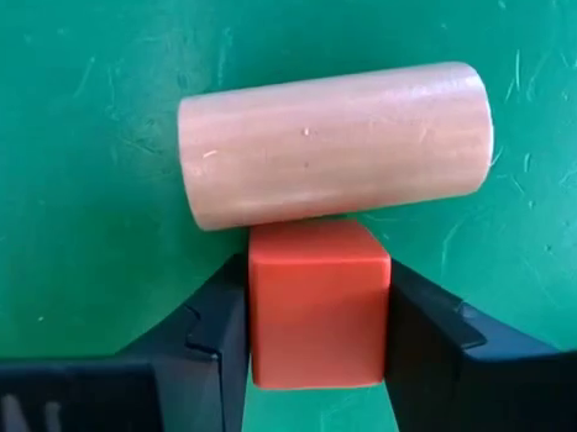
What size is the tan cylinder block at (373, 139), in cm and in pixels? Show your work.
True size ≈ 6.2 cm
Edges: (182, 166), (491, 124)
Size in the image = √((491 − 182)² + (166 − 124)²) = 312 px
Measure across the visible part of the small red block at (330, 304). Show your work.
True size ≈ 2.8 cm
Edges: (251, 304), (387, 304)
Size in the image = 387 − 251 = 136 px
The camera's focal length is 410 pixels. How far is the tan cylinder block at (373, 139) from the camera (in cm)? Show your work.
Depth = focal length × true size ÷ size in the image = 410 × 6.2 ÷ 312 = 8.1 cm
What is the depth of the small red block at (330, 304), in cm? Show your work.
Depth = focal length × true size ÷ size in the image = 410 × 2.8 ÷ 136 = 8.4 cm
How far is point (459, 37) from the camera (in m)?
0.110
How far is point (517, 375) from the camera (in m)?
0.051
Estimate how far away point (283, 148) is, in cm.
8.0
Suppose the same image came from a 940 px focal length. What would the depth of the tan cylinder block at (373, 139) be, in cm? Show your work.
Depth = focal length × true size ÷ size in the image = 940 × 6.2 ÷ 312 = 18.7 cm
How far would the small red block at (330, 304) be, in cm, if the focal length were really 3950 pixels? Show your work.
Depth = focal length × true size ÷ size in the image = 3950 × 2.8 ÷ 136 = 81.3 cm
